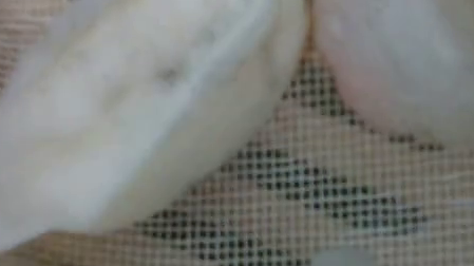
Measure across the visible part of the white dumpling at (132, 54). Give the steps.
Real size ≈ 3.2 cm
Edges: (74, 3), (239, 149)
Apparent size = sqrt((239 - 74)^2 + (149 - 3)^2) = 220 px
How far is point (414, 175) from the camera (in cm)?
13.6
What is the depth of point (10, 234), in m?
0.123
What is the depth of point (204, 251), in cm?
13.5
